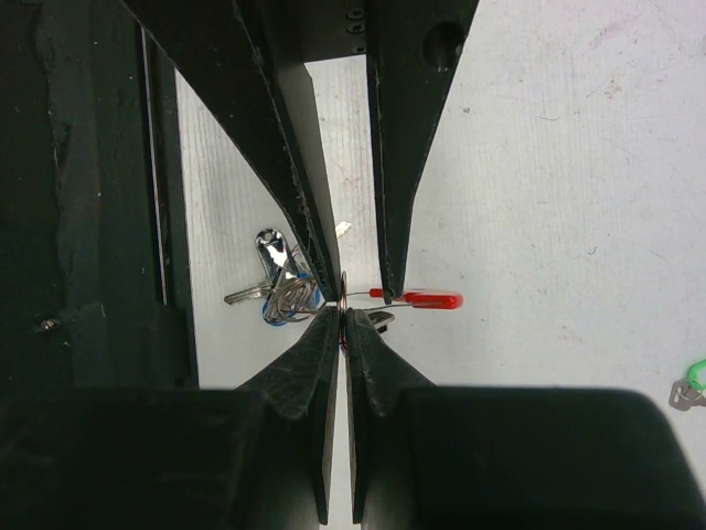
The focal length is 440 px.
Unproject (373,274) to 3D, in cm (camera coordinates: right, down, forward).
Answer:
(1.7, 0.8, 33.5)

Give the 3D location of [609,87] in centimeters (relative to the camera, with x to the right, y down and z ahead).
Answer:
(21.4, -14.5, 35.6)

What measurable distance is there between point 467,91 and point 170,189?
0.24 m

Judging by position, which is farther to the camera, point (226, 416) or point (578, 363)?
point (578, 363)

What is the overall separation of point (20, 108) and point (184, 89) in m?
0.12

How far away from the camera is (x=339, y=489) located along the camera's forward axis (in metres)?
0.33

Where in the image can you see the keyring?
(343, 298)

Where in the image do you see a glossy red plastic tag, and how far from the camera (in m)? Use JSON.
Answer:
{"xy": [425, 298], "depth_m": 0.193}

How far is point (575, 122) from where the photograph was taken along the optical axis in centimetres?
35.2

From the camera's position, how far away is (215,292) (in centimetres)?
32.5

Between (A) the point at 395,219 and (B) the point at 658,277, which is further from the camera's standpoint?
(B) the point at 658,277

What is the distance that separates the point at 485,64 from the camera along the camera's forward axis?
34.5cm

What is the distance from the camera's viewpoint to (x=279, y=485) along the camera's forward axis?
53 mm

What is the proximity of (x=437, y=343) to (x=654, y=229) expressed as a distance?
208mm

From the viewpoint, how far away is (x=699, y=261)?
363mm

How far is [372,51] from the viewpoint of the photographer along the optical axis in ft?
0.28

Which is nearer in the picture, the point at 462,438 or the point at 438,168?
the point at 462,438

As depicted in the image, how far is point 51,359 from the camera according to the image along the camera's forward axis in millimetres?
311

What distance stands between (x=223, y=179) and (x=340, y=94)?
0.11 metres
